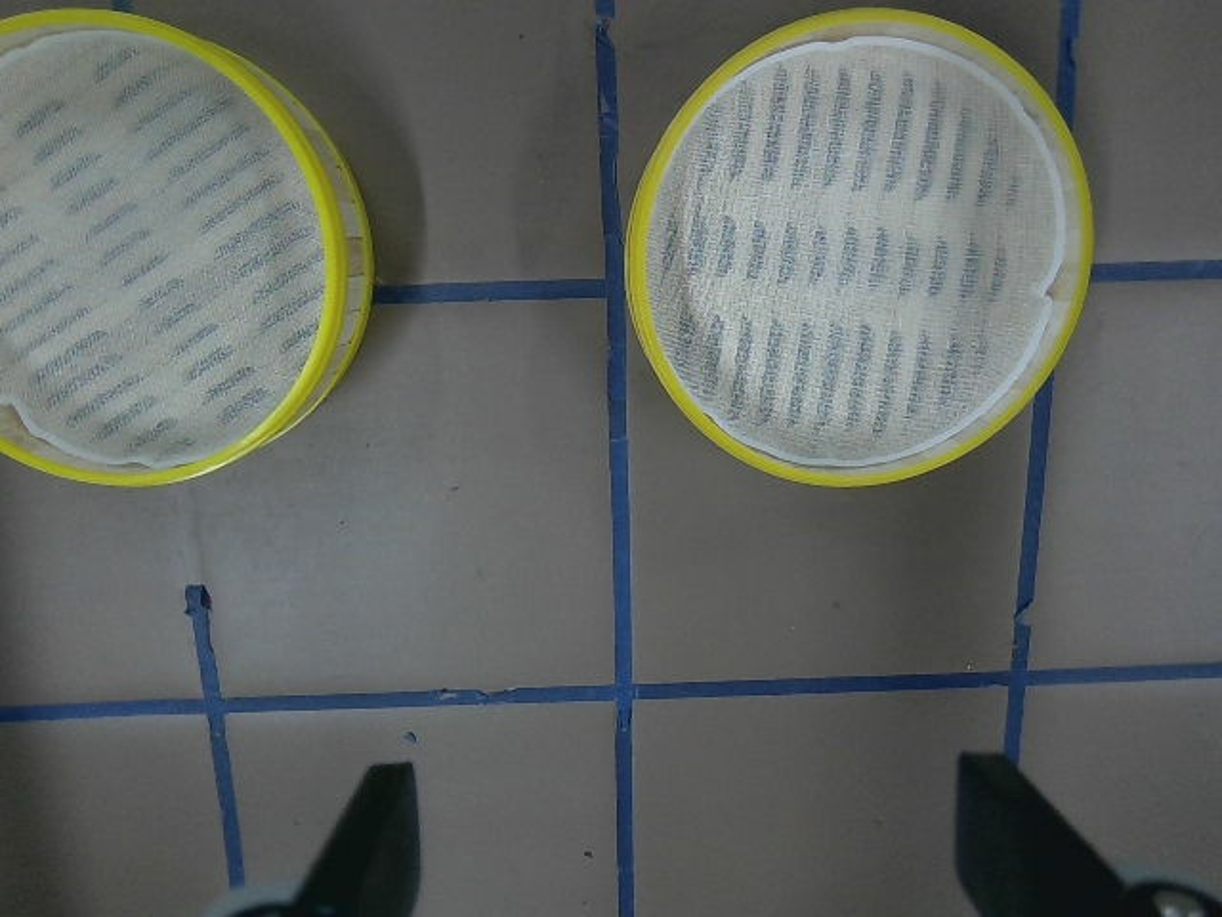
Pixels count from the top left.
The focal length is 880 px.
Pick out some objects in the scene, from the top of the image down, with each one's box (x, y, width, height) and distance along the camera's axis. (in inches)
yellow round container: [0, 10, 372, 475]; 17.1 in
yellow round container: [626, 10, 466, 475]; 17.9 in

